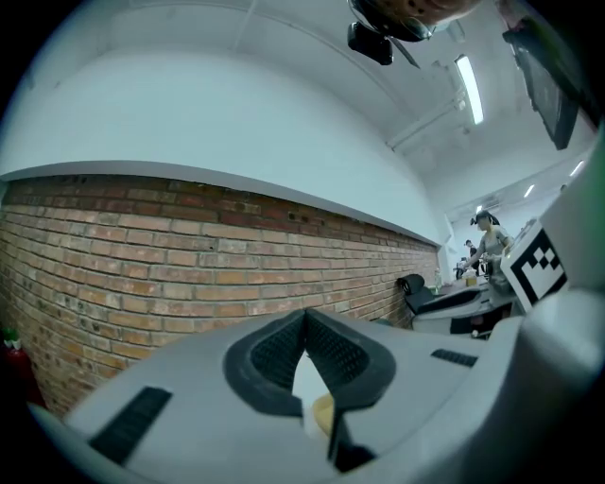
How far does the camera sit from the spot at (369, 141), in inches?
It's about 48.1 in away.
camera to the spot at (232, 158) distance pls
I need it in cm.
44.5 cm.
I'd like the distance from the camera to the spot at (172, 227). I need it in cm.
Approximately 40.9 cm.
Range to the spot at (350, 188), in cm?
The depth is 76.5 cm.
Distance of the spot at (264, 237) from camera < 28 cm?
No
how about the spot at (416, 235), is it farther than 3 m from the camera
No
